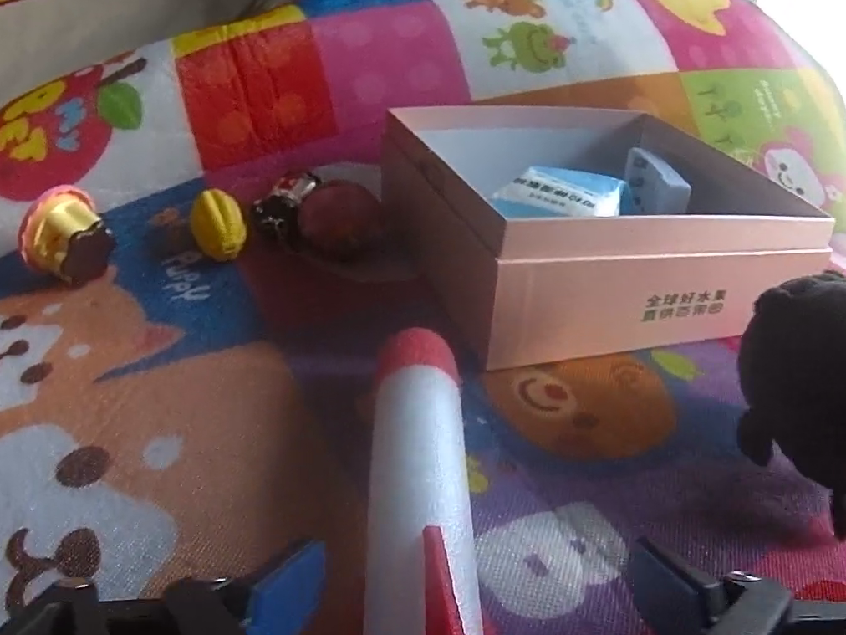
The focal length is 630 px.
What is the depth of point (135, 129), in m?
0.352
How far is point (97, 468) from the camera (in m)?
0.198
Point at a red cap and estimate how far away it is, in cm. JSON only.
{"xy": [415, 345], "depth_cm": 21.6}
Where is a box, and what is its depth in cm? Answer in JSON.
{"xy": [549, 288], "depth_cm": 24.5}
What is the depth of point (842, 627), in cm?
8.1
